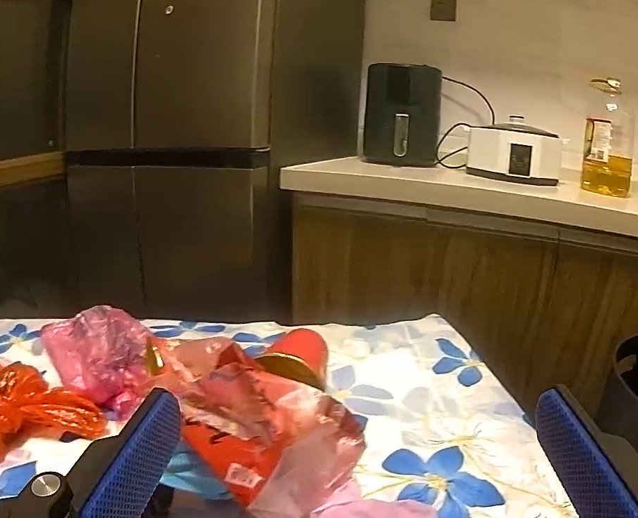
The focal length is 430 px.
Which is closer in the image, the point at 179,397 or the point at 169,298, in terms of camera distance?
the point at 179,397

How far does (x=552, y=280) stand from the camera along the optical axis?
83.3cm

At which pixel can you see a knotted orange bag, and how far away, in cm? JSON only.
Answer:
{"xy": [17, 413], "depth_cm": 28.9}

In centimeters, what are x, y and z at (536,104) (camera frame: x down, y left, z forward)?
(-50.9, -69.0, 120.8)

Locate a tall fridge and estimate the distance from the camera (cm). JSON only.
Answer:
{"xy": [193, 62], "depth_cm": 87.4}

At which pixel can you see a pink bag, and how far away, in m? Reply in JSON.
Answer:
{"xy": [109, 353], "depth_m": 0.363}

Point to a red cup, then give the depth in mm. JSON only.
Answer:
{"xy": [301, 357], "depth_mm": 364}

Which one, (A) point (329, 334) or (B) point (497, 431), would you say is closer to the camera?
(B) point (497, 431)

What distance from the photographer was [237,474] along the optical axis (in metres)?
0.226

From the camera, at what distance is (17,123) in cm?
106.9

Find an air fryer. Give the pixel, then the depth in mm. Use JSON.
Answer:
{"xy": [403, 115], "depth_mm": 1130}

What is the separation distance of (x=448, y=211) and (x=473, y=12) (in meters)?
0.821

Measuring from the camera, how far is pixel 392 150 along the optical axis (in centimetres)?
115.7

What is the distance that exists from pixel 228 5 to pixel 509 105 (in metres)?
0.920

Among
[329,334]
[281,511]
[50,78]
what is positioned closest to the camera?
[281,511]

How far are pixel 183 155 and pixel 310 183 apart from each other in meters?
0.303

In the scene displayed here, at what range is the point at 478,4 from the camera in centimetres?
119.2

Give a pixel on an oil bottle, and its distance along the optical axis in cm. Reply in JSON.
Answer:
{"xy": [610, 146], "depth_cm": 96.7}

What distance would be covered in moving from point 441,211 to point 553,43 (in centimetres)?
81.5

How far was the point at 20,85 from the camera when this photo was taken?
1040mm

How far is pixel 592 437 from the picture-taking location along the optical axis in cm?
7.6

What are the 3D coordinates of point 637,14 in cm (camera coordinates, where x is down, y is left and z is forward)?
(-83.4, -102.5, 97.1)

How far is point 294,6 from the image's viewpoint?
90.2 centimetres
